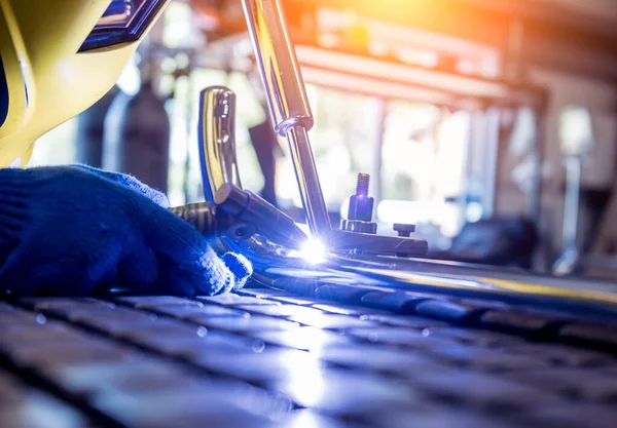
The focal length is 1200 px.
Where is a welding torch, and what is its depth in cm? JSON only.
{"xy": [242, 218], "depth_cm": 97.4}
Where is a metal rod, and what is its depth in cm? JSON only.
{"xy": [309, 182], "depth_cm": 98.5}
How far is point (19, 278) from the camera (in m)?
0.914
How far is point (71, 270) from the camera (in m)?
0.923
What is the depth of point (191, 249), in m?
0.953
